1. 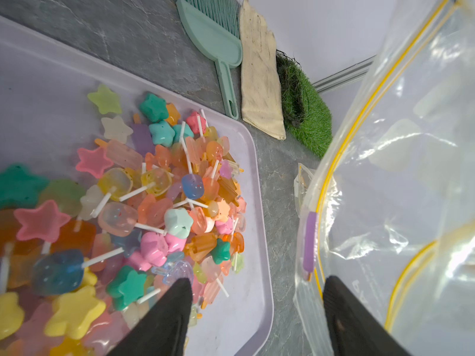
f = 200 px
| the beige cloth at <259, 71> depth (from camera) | 37 centimeters |
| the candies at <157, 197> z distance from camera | 17 centimeters |
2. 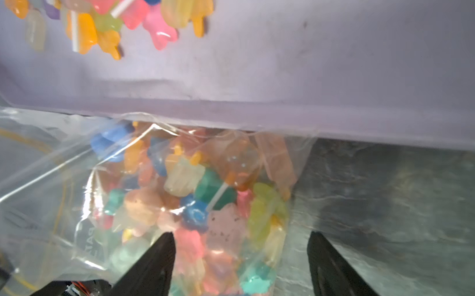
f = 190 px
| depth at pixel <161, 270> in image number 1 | 15 centimeters |
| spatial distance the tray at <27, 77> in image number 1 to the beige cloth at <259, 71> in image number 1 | 32 centimeters |
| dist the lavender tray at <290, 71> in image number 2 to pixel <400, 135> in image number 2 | 5 centimeters |
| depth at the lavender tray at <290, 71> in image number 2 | 8 centimeters |
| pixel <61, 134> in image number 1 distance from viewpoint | 14 centimeters |
